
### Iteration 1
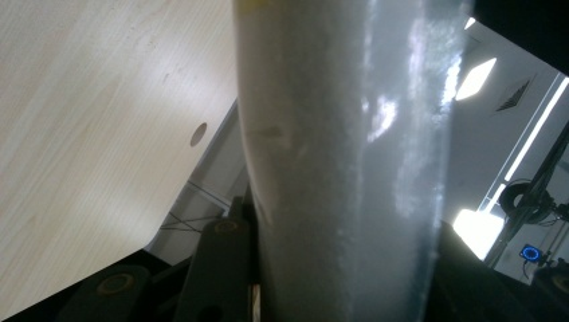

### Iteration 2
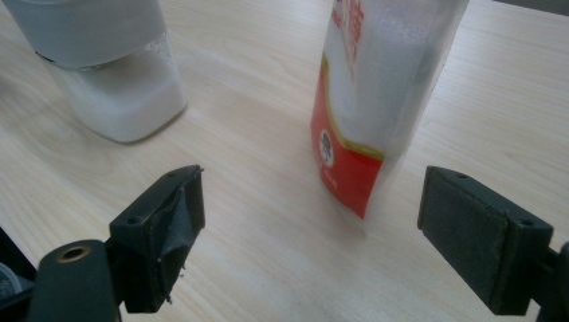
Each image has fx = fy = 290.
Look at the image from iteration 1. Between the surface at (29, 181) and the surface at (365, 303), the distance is 268 millimeters.
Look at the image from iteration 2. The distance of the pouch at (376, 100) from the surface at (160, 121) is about 175 millimeters.
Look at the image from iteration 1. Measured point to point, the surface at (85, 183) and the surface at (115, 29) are 149 millimeters apart.
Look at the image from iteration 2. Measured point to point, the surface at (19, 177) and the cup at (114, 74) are 108 millimeters apart.
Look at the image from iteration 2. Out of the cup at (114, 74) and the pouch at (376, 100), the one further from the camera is the cup.
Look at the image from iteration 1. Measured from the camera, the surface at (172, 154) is 411 millimeters away.
